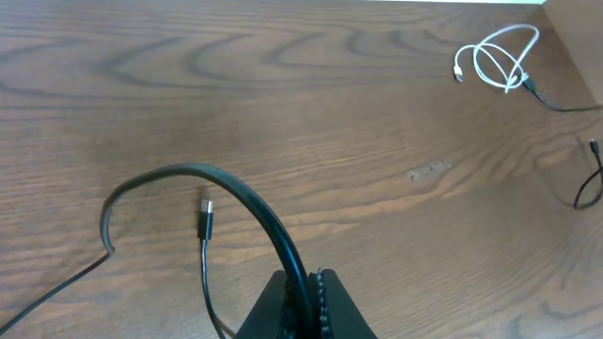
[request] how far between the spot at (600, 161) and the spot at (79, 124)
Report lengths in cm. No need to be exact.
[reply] 85 centimetres
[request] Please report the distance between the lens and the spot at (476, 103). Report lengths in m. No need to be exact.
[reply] The depth is 0.56 metres.
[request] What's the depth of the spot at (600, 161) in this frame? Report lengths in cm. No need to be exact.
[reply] Looks like 62 centimetres.
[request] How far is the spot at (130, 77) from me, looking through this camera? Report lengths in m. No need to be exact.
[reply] Maybe 0.38 metres.
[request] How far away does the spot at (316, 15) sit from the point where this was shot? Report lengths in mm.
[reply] The spot at (316, 15) sits about 505 millimetres away.
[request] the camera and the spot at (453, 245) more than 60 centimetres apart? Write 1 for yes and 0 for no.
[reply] 0
